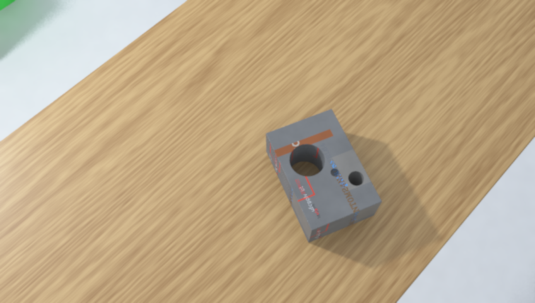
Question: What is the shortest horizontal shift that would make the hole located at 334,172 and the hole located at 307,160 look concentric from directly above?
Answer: 38 mm.

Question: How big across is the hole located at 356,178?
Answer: 20 mm.

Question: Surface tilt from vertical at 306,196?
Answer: 90°.

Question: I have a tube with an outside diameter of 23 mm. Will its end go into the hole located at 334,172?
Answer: Nope.

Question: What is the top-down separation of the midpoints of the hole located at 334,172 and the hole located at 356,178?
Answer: 27 mm.

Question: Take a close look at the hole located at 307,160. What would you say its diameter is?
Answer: 45 mm.

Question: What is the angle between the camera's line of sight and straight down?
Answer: 25°.

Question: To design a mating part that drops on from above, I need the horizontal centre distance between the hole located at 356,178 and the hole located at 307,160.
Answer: 65 mm.

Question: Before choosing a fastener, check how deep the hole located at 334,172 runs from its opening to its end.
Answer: 6 mm.

